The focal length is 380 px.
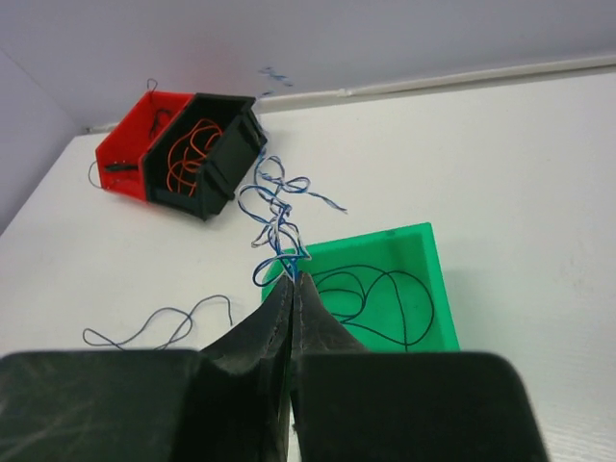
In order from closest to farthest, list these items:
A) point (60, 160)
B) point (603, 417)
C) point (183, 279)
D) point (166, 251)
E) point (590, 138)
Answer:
point (603, 417)
point (590, 138)
point (183, 279)
point (166, 251)
point (60, 160)

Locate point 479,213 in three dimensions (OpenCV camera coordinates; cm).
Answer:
(18.0, -2.2, 40.1)

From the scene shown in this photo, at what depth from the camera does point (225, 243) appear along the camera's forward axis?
499 mm

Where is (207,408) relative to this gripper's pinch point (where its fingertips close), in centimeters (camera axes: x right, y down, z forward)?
(-0.5, -0.2, -11.2)

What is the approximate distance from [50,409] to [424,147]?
1.609ft

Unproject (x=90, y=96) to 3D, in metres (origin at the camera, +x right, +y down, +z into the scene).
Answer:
(-0.453, -0.283, 0.778)

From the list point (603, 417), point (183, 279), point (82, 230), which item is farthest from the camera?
point (82, 230)

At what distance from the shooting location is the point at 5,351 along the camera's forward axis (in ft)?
1.723

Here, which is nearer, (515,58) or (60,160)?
(515,58)

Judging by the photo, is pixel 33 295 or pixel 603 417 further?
pixel 33 295

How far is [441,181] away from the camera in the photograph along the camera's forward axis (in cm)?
44.0

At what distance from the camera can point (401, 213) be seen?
434mm

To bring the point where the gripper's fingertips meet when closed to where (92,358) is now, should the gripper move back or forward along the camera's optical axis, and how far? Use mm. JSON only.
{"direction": "back", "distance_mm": 115}

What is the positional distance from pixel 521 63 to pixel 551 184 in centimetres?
21.0

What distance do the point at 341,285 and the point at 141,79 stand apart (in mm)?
569

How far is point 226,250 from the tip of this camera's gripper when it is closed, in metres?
0.358

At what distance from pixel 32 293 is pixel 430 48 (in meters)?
0.689

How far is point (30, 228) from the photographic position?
2.232 feet

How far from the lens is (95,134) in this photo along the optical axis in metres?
0.798

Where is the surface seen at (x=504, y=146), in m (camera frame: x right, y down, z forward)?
(0.226, -0.101, 0.437)

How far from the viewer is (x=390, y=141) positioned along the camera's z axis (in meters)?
0.502

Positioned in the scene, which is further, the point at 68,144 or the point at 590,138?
the point at 68,144

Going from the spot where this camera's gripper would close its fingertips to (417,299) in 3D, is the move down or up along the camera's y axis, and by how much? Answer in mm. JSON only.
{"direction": "down", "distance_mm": 45}

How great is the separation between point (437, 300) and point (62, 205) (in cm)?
68.7

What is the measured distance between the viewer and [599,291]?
323mm

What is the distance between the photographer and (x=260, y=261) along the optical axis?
0.464 m

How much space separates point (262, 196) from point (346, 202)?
0.124m
